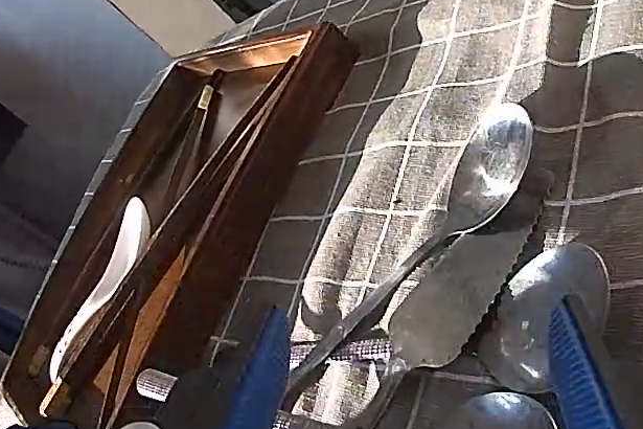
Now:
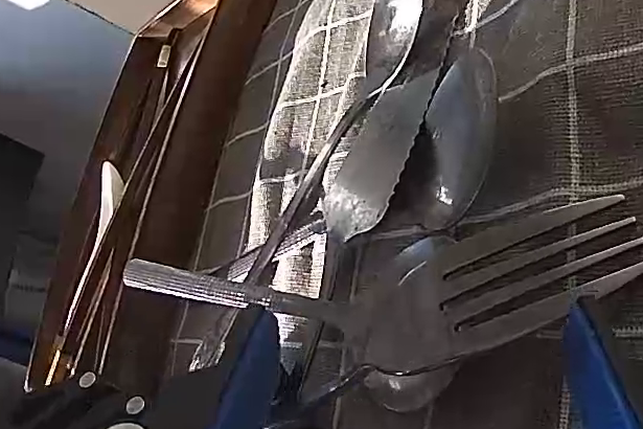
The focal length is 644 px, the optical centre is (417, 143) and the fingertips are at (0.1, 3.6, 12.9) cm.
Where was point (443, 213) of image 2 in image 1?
[522, 377]
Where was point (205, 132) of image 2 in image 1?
[251, 199]
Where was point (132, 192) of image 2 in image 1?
[165, 239]
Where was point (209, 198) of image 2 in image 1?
[247, 268]
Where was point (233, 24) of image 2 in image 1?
[298, 99]
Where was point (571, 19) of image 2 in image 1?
out of view
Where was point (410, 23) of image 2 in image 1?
[507, 182]
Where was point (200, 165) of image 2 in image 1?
[241, 232]
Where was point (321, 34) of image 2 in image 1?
[399, 148]
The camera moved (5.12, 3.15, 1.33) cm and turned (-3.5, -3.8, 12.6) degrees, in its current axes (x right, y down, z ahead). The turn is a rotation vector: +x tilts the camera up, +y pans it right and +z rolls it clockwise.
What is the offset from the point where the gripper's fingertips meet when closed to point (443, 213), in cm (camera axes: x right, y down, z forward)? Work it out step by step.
In image 1: (522, 377)
Lens distortion: significant, but it mostly cancels in the depth
Without the rotation = (522, 377) rotated by (3.5, 3.8, -12.6) degrees = (608, 304)
Shift in x = 608 - 443 = 165 px
Pixels from centre = 608 - 417 = 191 px
Depth = (focal length · move right - pixels from centre · move ahead) / shift = (644 · 5.12 - 191 · 1.33) / 165 = (3297.28 - 254.03) / 165 = 3043.25 / 165 = 18.4 cm
Right of the camera = (x - centre x) · depth / focal length = (443 - 417) · 18.4 / 644 = 0.7 cm
Down from the camera = (y - centre y) · depth / focal length = (213 - 143) · 18.4 / 644 = 2.0 cm
Offset = (right, down, depth) - fingertips = (0.7, 2.0, 18.4) - (0.1, 3.6, 12.9) = (0.6, -1.6, 5.5) cm
Between the fingers? no
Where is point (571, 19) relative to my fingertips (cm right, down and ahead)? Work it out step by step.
In image 1: out of view, so can't triangulate
Depth by eye ≈ 16.7 cm
Right of the camera = (x - centre x) · depth / focal length = (571 - 417) · 16.7 / 644 = 4.0 cm
Down from the camera = (y - centre y) · depth / focal length = (19 - 143) · 16.7 / 644 = -3.2 cm
Offset = (right, down, depth) - fingertips = (4.0, -3.2, 16.7) - (0.1, 3.6, 12.9) = (3.9, -6.8, 3.8) cm
Between the fingers? no
